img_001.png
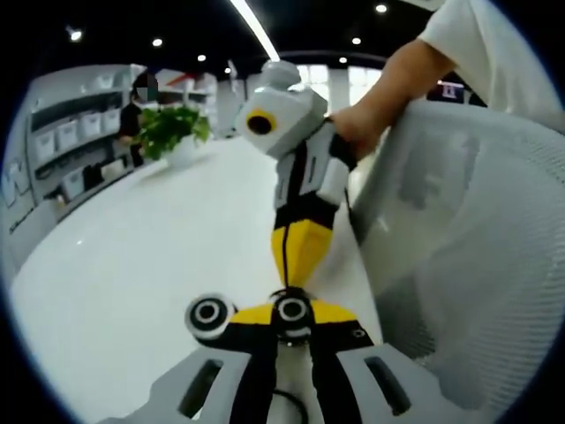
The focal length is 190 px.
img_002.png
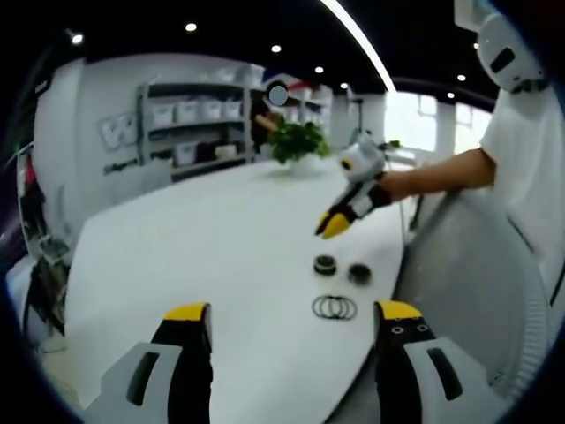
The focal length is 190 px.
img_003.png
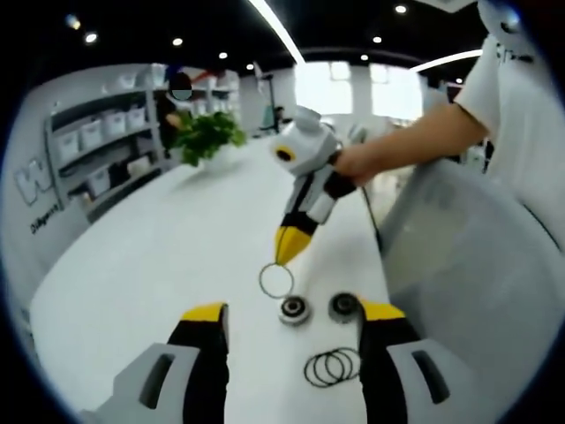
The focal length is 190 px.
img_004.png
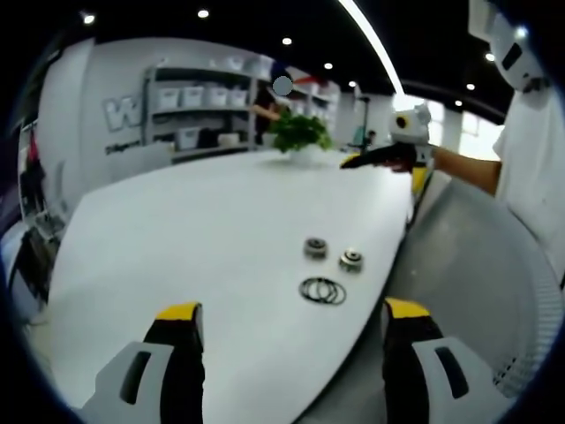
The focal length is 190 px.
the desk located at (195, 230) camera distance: 36.3 cm
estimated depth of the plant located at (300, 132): 87.1 cm
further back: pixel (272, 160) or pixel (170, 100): pixel (170, 100)
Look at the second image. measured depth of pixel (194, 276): 30.8 cm
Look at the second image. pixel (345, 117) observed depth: 441.4 cm
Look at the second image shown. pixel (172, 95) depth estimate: 180.1 cm
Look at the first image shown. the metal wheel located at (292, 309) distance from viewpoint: 12.2 cm
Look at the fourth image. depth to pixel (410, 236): 35.6 cm
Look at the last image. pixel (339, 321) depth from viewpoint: 19.8 cm
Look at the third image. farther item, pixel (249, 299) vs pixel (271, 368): pixel (249, 299)
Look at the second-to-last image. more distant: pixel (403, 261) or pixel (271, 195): pixel (271, 195)
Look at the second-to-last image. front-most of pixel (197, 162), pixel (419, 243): pixel (419, 243)
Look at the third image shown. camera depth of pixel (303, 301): 22.0 cm
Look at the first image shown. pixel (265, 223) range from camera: 26.0 cm
